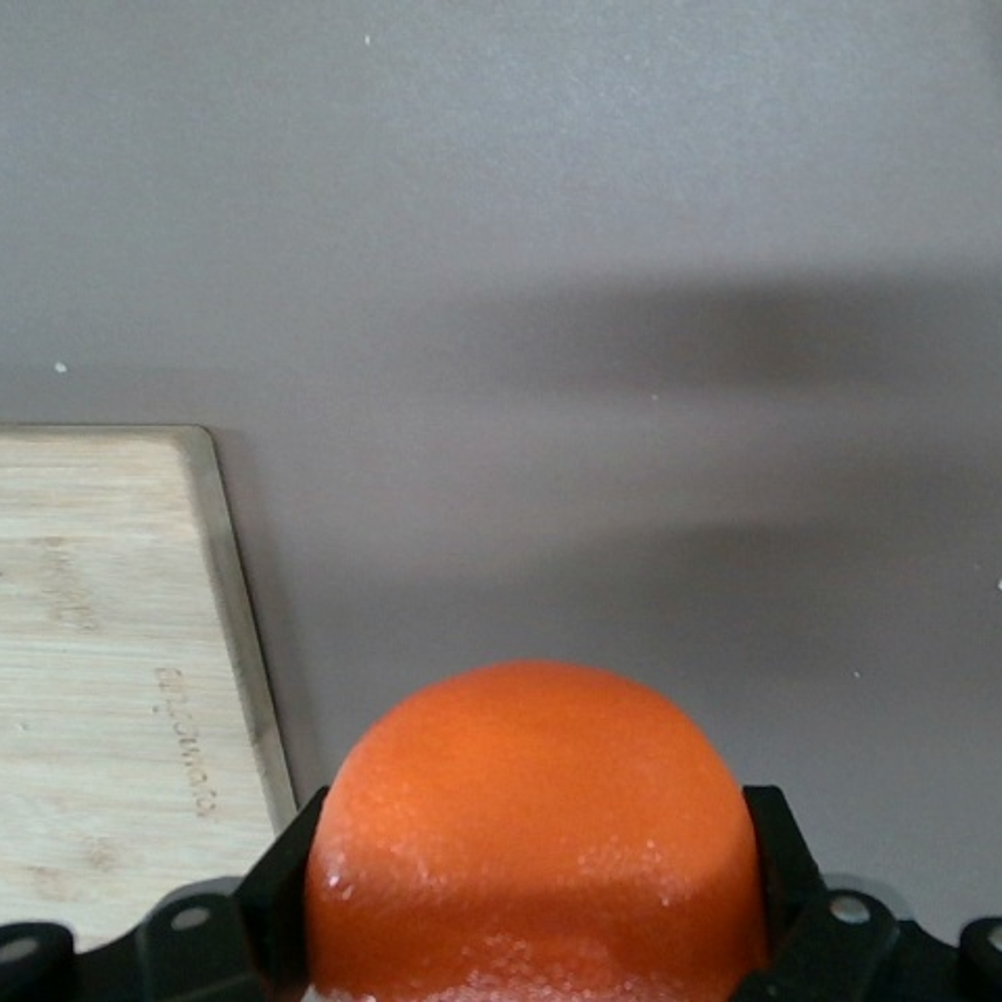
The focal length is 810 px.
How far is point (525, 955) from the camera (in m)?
0.106
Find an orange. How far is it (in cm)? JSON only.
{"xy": [535, 836], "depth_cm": 11.0}
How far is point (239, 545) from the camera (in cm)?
27.7
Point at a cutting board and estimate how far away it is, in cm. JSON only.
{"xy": [107, 771], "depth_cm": 30.6}
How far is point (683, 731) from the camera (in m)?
0.131
